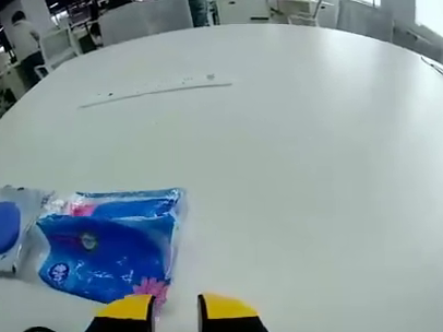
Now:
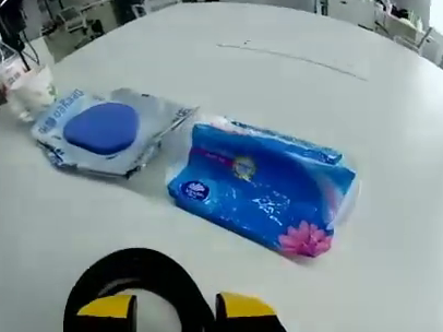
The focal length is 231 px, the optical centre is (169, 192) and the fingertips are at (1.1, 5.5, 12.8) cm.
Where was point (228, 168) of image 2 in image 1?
[78, 245]
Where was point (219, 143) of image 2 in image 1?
[64, 227]
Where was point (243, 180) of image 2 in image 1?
[90, 253]
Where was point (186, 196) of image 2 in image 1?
[53, 278]
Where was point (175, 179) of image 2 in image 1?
[43, 266]
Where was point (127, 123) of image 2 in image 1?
[11, 221]
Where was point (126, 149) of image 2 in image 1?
[14, 244]
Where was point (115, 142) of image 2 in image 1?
[5, 240]
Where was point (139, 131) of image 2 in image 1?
[20, 225]
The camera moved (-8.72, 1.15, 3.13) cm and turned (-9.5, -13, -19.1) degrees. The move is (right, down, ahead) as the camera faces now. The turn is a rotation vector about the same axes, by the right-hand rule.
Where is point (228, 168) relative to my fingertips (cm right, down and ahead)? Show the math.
In image 1: (78, 245)
Lens distortion: too large to triangulate
Estimated depth ~ 16.8 cm
Right of the camera = (x - centre x) * depth / focal length = (228 - 169) * 16.8 / 231 = 4.3 cm
Down from the camera = (y - centre y) * depth / focal length = (168 - 192) * 16.8 / 231 = -1.7 cm
Offset = (right, down, depth) - fingertips = (4.3, -1.7, 16.8) - (1.1, 5.5, 12.8) = (3.2, -7.2, 4.0) cm
Between the fingers? no
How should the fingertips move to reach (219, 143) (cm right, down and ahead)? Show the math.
In image 1: (64, 227)
Lens distortion: too large to triangulate
Estimated depth ~ 16.4 cm
Right of the camera ~ 3.7 cm
Down from the camera ~ -3.6 cm
Offset = (right, down, depth) - fingertips = (3.7, -3.6, 16.4) - (1.1, 5.5, 12.8) = (2.6, -9.1, 3.6) cm
Between the fingers? no
